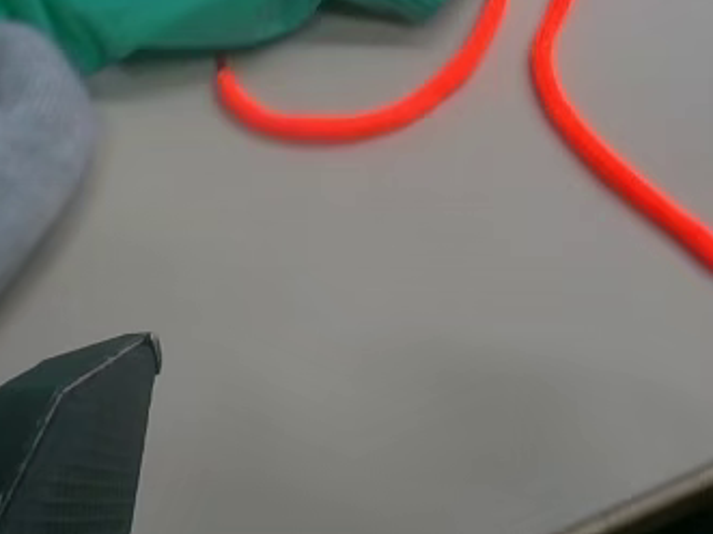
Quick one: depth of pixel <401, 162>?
18.7 cm.

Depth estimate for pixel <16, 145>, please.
Close to 18.5 cm.

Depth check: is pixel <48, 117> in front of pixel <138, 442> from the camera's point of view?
Nope.

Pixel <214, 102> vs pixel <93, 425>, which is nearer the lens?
The closer one is pixel <93, 425>.

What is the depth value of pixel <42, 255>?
Close to 17.1 cm.

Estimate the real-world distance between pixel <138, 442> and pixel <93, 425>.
1.6 cm

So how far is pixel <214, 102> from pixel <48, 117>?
Straight line: 3.7 cm.

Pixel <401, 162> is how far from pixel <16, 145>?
About 8.4 cm.

